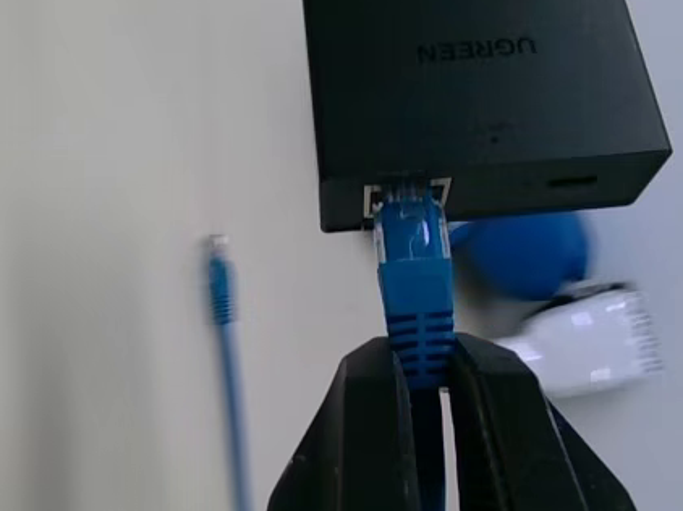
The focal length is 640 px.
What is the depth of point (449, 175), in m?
0.100
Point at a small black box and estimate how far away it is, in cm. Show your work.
Pixel: (487, 71)
Edge pixels: (312, 98), (646, 71)
Size in the image = √((646 - 312)² + (98 - 71)²) = 335 px
Actual size ≈ 5.5 cm
Depth = focal length · actual size / size in the image = 640 · 5.5 / 335 = 10.5 cm
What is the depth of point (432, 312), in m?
0.095
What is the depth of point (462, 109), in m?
0.100
